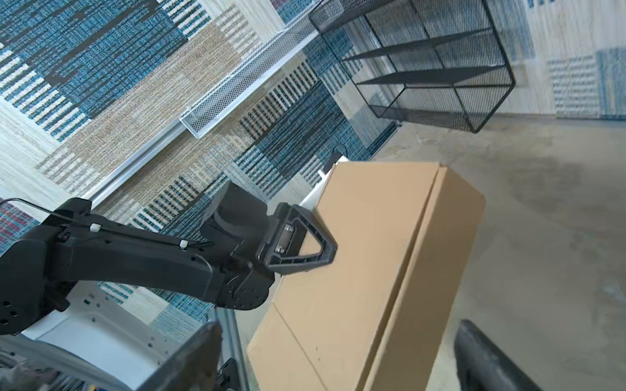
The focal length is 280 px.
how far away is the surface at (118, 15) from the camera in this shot Close to 59.0 centimetres.
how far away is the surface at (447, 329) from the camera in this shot Close to 37.9 centimetres.
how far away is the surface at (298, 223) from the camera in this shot Close to 29.1 centimetres.
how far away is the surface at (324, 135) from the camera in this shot Close to 82.1 centimetres.
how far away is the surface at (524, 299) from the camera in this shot Close to 33.9 centimetres.
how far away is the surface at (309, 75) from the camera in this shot Close to 76.2 centimetres.
